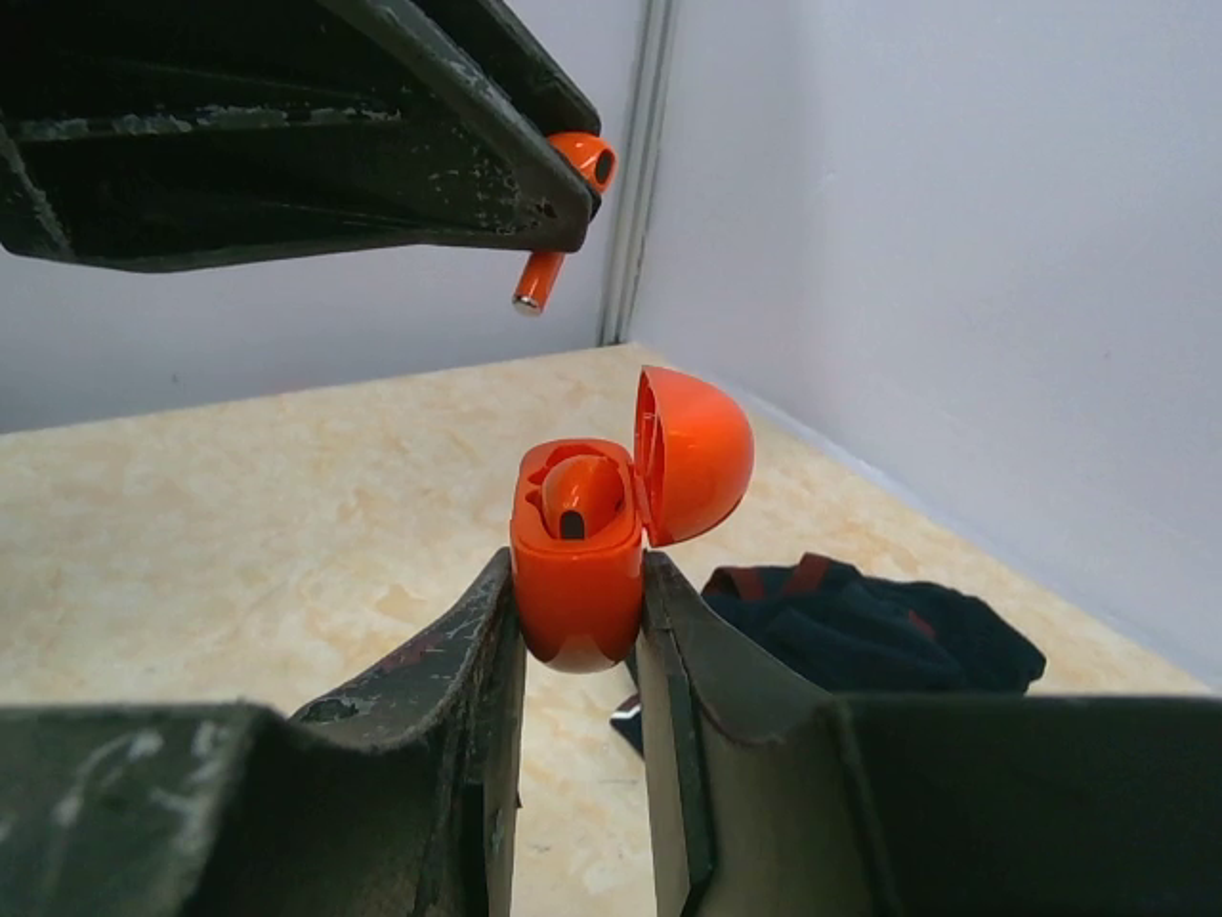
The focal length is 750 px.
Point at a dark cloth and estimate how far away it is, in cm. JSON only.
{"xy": [854, 631], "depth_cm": 41.1}
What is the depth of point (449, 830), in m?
0.06
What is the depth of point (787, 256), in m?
0.78
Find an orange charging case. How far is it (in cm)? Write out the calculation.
Pixel: (587, 497)
Endpoints: (521, 629), (703, 383)
Size in the image = √((703 - 521)² + (629 - 383)²) = 306 px
Real size ≈ 4.8 cm
Distance from the camera = focal length × real size / size in the image = 750 × 4.8 / 306 = 11.8 cm
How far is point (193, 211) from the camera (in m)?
0.12
